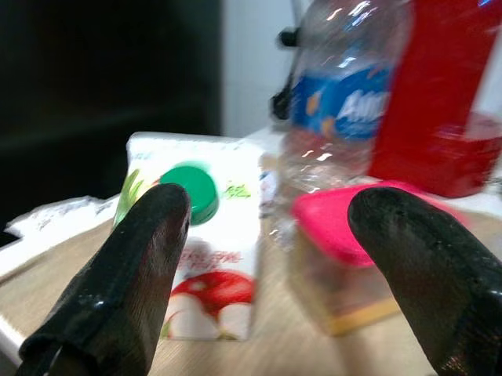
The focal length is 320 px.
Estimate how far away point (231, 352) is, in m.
0.168
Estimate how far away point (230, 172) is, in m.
0.152
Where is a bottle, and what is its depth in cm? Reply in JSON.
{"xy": [353, 39], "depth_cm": 16.7}
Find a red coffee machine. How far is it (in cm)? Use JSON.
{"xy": [440, 145], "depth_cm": 33.2}
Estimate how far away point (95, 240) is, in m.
0.241
